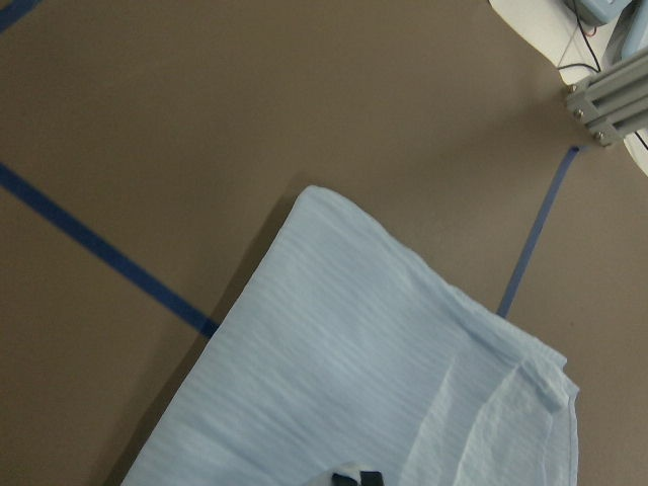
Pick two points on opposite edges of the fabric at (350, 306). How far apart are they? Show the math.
Real span ≈ 17.6 cm
Edge pixels: (350, 460), (351, 202)
Span in the image = sqrt((351 - 350)^2 + (460 - 202)^2) = 258 px
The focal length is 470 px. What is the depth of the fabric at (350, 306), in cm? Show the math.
Distance = focal length * real span / span in the image = 470 * 17.6 / 258 = 32.1 cm
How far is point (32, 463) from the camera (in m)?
0.239
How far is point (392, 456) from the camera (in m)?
0.321
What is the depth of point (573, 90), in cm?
47.4
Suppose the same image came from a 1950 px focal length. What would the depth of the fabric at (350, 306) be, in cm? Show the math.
Distance = focal length * real span / span in the image = 1950 * 17.6 / 258 = 133.0 cm
